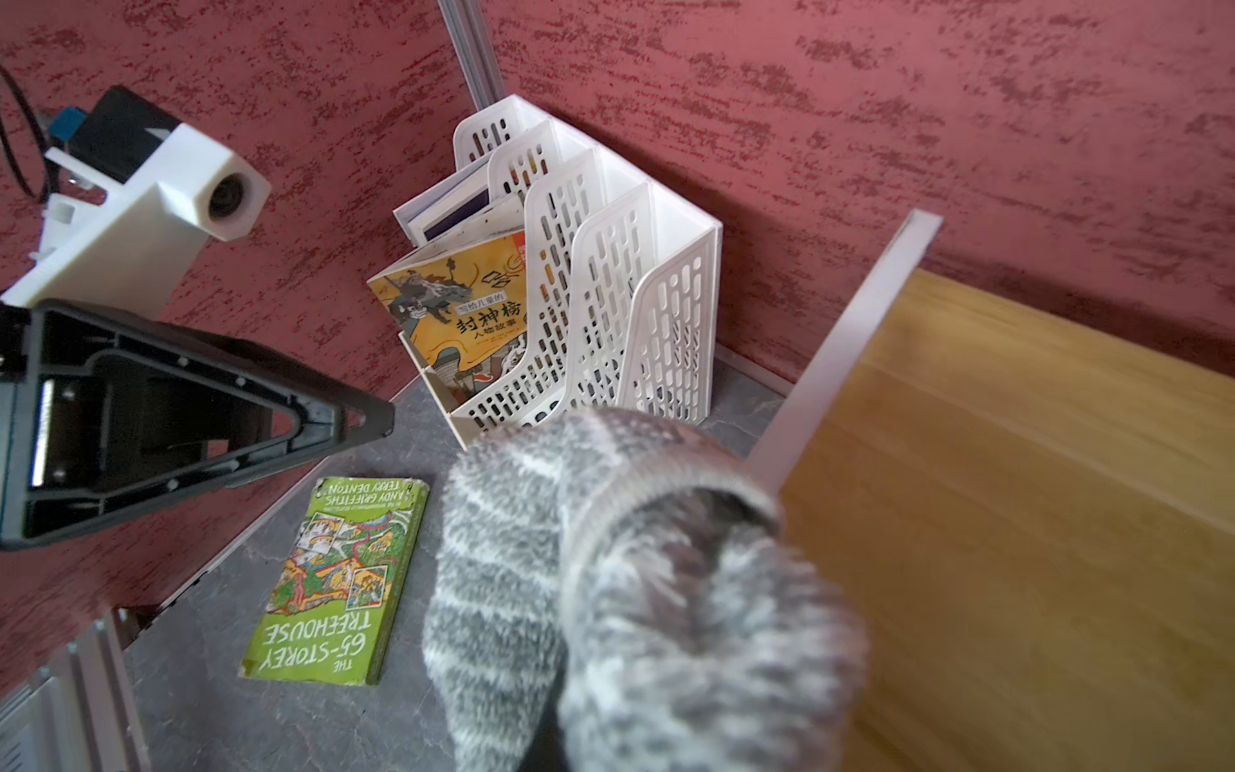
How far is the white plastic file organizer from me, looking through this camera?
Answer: 40.7 cm
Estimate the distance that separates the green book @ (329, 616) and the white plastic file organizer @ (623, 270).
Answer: 45.4 cm
